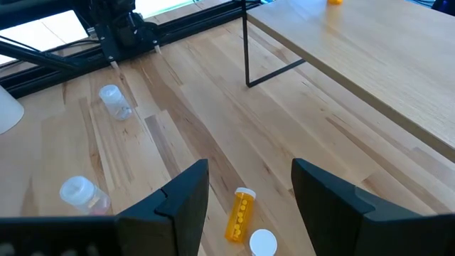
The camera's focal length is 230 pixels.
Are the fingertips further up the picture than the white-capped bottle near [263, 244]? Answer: yes
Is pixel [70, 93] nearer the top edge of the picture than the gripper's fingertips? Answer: yes
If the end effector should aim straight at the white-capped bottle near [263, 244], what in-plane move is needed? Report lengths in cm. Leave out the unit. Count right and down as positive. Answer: [+1.9, +12.6]
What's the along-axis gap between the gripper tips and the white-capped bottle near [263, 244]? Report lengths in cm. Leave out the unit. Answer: 7.3
